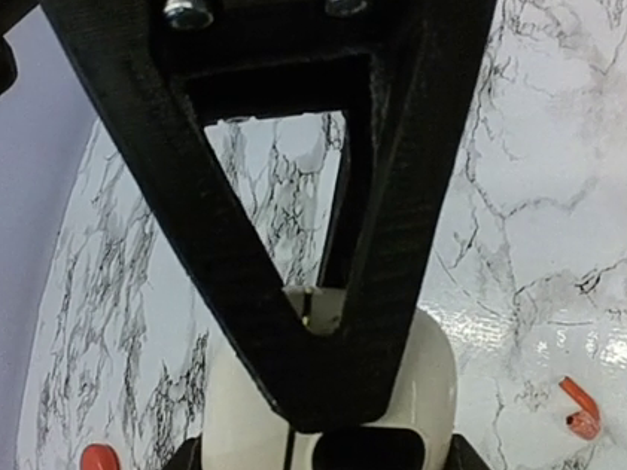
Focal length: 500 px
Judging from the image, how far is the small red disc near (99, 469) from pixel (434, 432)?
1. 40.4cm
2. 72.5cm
1
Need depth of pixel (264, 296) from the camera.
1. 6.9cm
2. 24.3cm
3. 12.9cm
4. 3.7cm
1
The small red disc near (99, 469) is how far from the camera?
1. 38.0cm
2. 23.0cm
1
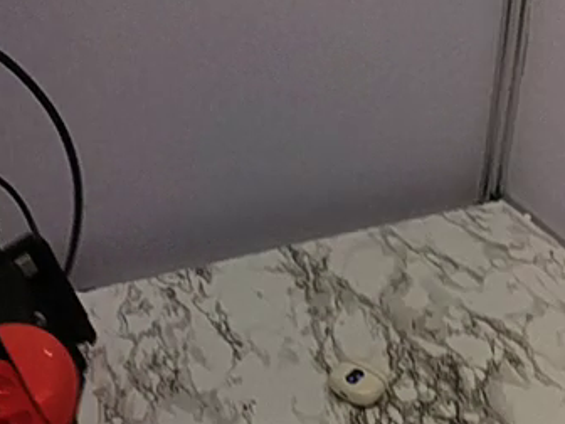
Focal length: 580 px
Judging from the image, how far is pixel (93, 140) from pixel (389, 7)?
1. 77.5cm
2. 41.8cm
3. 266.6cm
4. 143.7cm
2
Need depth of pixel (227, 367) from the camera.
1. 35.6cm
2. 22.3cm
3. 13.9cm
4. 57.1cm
4
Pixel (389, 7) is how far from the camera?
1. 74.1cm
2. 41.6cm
1
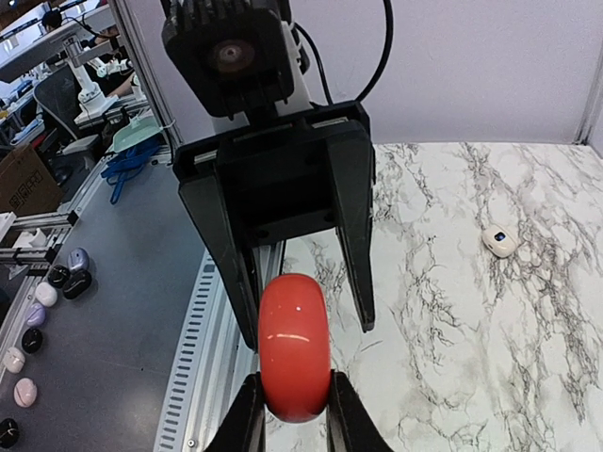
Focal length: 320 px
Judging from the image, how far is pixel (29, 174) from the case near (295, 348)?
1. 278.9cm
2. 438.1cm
1
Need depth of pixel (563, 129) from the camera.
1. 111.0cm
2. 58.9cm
2
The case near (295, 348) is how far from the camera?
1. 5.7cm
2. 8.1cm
2
